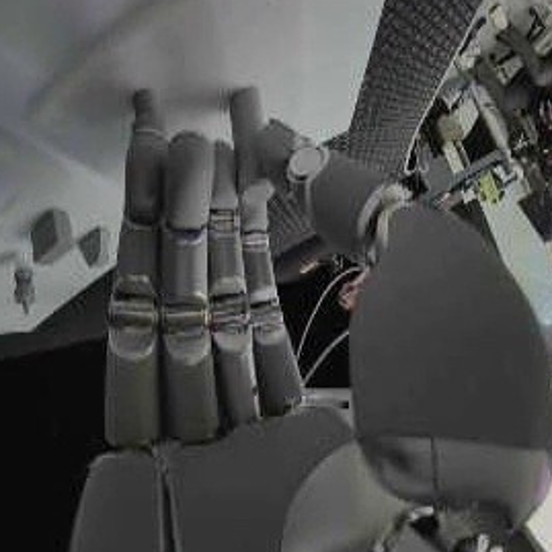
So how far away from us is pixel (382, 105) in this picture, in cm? 22.1 cm.
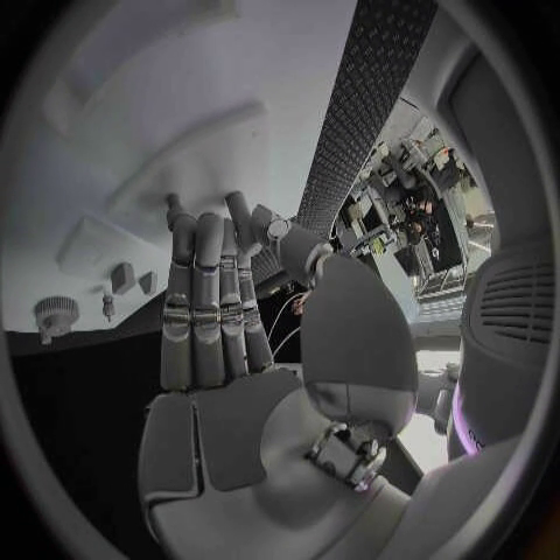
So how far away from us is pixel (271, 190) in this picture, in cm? 14.9 cm.
